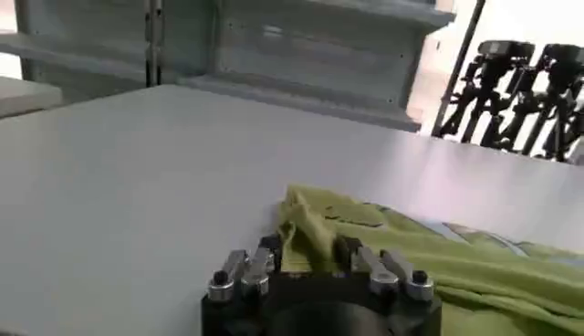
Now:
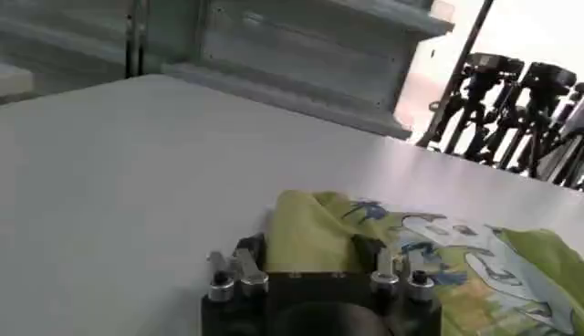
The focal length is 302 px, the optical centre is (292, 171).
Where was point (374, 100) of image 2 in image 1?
[386, 98]
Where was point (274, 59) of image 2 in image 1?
[284, 67]
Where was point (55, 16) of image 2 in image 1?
[87, 47]
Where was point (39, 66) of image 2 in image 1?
[76, 92]
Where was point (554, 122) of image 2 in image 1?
[579, 105]
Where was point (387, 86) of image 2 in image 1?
[397, 83]
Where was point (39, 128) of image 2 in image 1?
[64, 129]
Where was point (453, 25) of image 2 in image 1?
[454, 15]
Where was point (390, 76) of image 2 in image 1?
[399, 72]
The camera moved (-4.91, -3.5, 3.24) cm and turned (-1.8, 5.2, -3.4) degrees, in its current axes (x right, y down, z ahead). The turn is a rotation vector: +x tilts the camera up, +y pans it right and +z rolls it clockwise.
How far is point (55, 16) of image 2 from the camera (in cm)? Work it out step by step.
Match in image 1: (87, 47)
Lens distortion: small
Corrected for the turn = (87, 47) rotated by (1.8, -5.2, 3.4) degrees = (50, 13)
Parallax in x = 50 - 55 = -5 px, too small to triangulate
Depth ≈ 126.9 cm
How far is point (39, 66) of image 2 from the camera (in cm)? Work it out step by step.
Match in image 1: (76, 92)
Lens distortion: small
Corrected for the turn = (76, 92) rotated by (1.8, -5.2, 3.4) degrees = (35, 61)
Parallax in y = 61 - 66 = -5 px, too small to triangulate
Depth ≈ 137.2 cm
